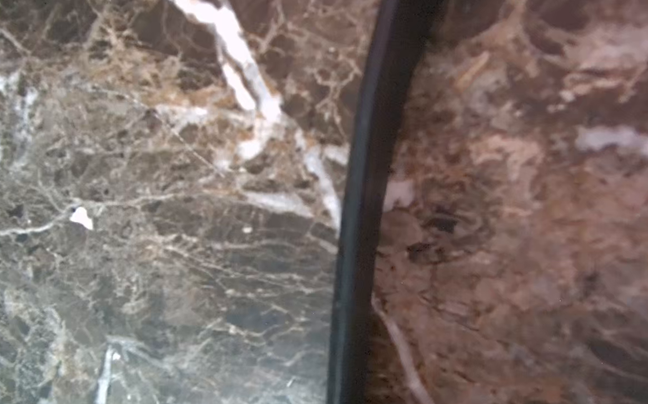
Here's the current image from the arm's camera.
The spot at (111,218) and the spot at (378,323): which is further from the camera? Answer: The spot at (111,218)
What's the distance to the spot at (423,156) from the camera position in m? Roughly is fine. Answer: ~0.09 m
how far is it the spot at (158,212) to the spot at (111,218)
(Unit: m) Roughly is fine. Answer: ~0.02 m
